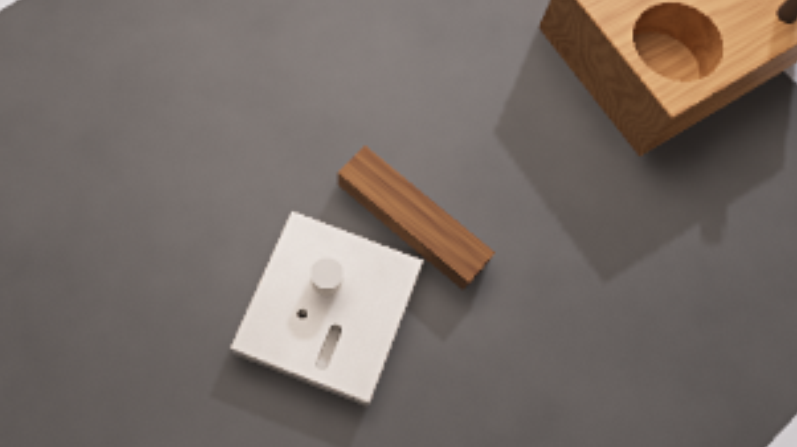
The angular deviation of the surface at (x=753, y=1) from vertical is 90 deg.
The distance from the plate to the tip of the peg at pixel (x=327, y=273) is 11mm.
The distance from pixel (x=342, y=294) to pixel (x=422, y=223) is 48mm.
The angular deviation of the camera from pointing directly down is 22 deg.
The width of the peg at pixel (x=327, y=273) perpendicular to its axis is 14mm.
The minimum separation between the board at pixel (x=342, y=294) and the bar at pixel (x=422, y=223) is 5mm.
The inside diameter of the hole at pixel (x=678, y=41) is 42mm.
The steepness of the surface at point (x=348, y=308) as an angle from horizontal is 1 deg.
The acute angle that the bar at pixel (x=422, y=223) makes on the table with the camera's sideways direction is 41 deg.
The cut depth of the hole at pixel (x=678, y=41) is 24mm.
